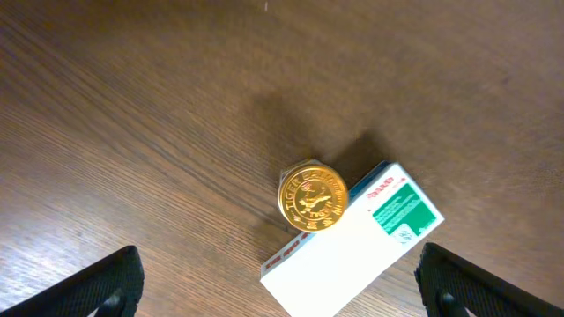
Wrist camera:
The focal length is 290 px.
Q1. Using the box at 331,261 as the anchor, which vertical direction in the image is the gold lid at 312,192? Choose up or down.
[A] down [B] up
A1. [B] up

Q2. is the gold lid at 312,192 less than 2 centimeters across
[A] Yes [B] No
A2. [B] No

